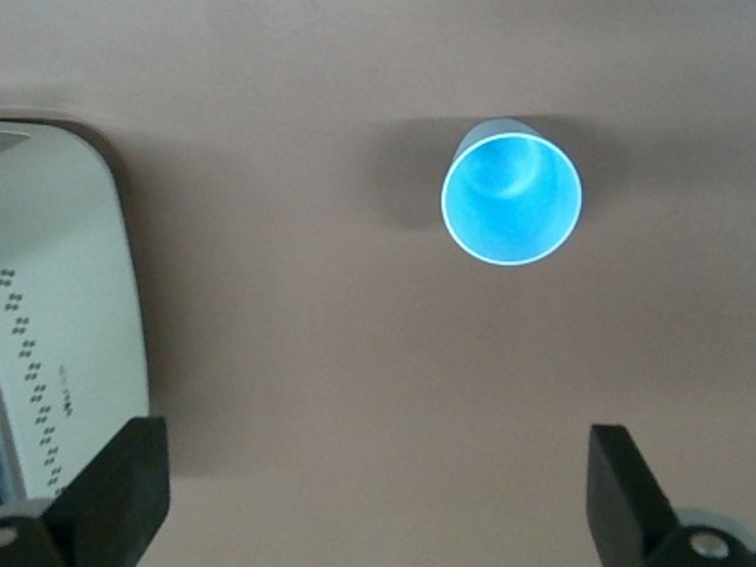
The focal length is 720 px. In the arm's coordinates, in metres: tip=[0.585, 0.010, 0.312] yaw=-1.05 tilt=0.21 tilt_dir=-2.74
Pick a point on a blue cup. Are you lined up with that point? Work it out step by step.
Blue cup: pixel (512, 201)
Going straight down, the gripper lands at: (420, 146)
Error right in the image: about 0.059 m
Error up in the image: about -0.035 m
Image right, in the arm's axes = (cos(yaw), sin(yaw)) = (cos(-1.05), sin(-1.05)) = (0.498, -0.867)
Image up, in the arm's axes = (-sin(yaw), cos(yaw)) = (0.867, 0.498)
Move = error right * image right + error up * image up = 0.059 * (0.498, -0.867) + (-0.035) * (0.867, 0.498) = (-0.001, -0.069) m
Target = tip + move = (0.585, 0.010) + (-0.001, -0.069) = (0.584, -0.059) m
Distance to move = sqrt((-0.001)^2 + (-0.069)^2) = 0.069 m
Lined up (within 0.02 m)? 0.069 >= 0.02, so no
